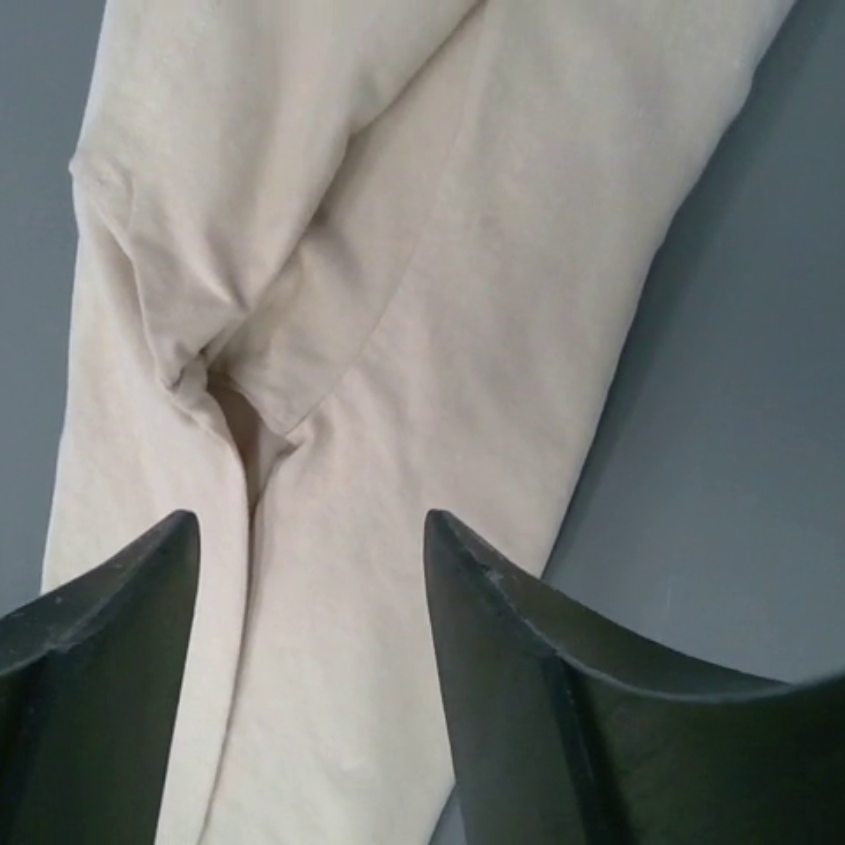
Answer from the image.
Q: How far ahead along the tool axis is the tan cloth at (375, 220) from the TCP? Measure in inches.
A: 4.5
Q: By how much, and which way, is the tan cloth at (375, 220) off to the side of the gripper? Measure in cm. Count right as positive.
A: 2.0
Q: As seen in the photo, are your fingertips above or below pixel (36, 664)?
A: above
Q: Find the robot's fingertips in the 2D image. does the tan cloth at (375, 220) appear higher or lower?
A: higher
